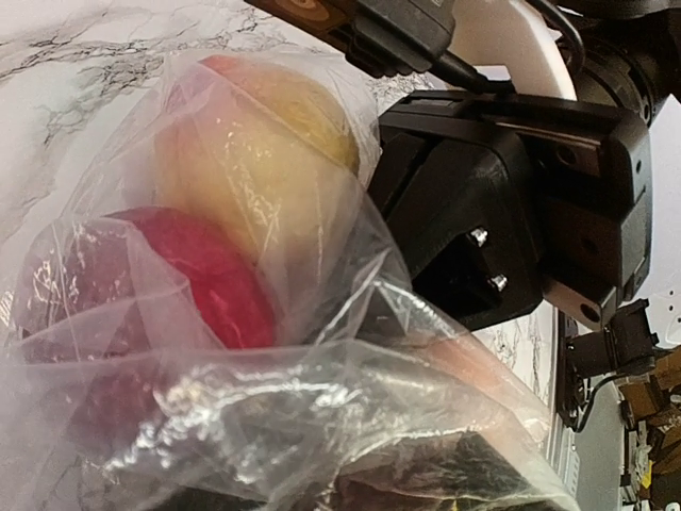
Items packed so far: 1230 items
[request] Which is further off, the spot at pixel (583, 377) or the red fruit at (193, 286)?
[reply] spot at pixel (583, 377)
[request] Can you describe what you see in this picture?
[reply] A clear plastic bag with a red round item and a yellowish, peach-like item sits against black gripper parts, over a white marble-patterned surface.
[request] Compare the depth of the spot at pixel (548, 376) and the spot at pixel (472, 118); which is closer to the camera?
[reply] spot at pixel (472, 118)
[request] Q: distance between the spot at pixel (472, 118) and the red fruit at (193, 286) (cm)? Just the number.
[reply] 9.4
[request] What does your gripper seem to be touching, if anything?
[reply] A clear plastic bag
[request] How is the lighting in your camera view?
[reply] Bright, with glare on the plastic
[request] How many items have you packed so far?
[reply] 1230 items
